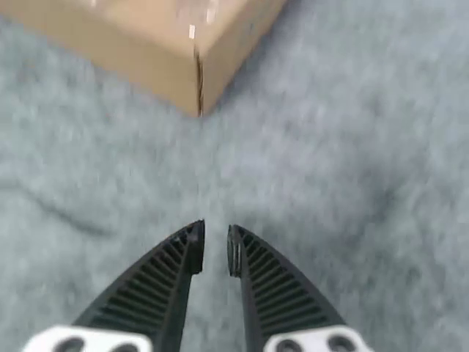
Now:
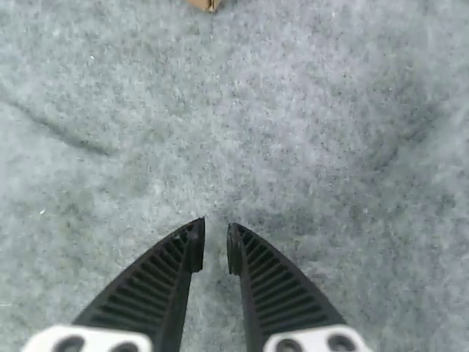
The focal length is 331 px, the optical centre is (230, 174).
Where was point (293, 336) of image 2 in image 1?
on the gripper
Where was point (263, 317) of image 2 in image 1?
on the gripper
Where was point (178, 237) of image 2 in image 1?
on the gripper
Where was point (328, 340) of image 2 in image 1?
on the gripper
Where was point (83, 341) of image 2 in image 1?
on the gripper
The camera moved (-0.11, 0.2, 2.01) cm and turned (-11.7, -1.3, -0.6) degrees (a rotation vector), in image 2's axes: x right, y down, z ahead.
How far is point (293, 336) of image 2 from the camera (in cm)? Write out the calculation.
Same point in image 1: it moves with the camera, so can't triangulate
Estimated depth ≈ 7.8 cm
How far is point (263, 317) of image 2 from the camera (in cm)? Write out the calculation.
Same point in image 1: it moves with the camera, so can't triangulate
Estimated depth ≈ 9.0 cm
